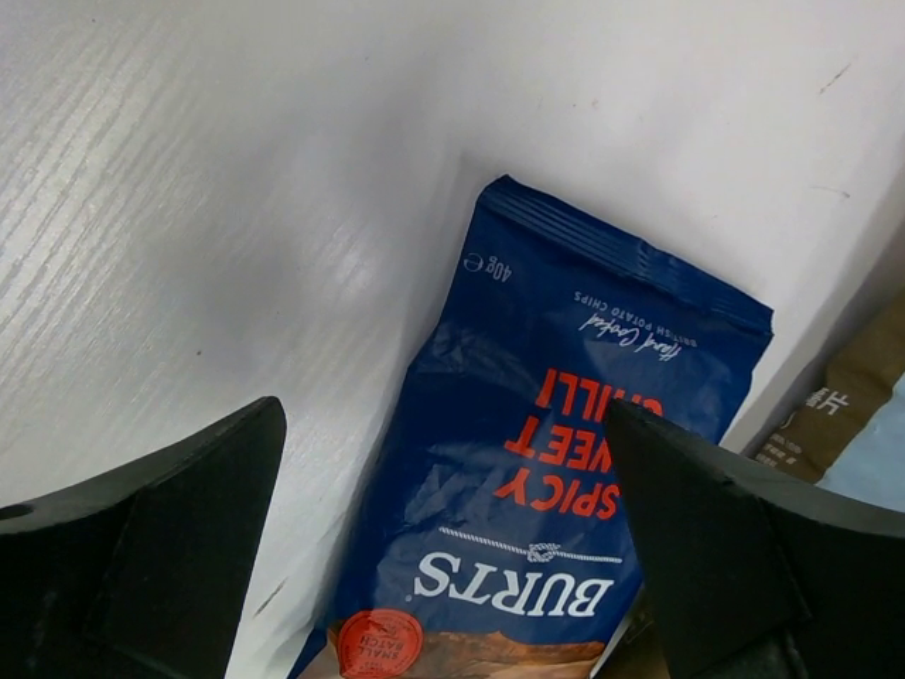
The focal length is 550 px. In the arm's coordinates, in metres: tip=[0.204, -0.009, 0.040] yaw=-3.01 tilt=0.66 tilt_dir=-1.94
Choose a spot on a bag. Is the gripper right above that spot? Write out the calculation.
Bag: pixel (488, 566)
Going straight down, the gripper lands at: (424, 388)
Gap right in the image ≈ 0.019 m
Gap up in the image ≈ -0.062 m
Image right, in the arm's axes = (cos(yaw), sin(yaw)) = (cos(-3.01), sin(-3.01)) = (-0.991, -0.131)
Image up, in the arm's axes = (-sin(yaw), cos(yaw)) = (0.131, -0.991)
Move = gap right * image right + gap up * image up = 0.019 * (-0.991, -0.131) + (-0.062) * (0.131, -0.991) = (-0.027, 0.059) m
Goal = tip + move = (0.204, -0.009) + (-0.027, 0.059) = (0.177, 0.050) m
Length of the move = sqrt((-0.027)^2 + 0.059^2) = 0.065 m
Lined up (within 0.02 m)? 0.065 >= 0.02, so no
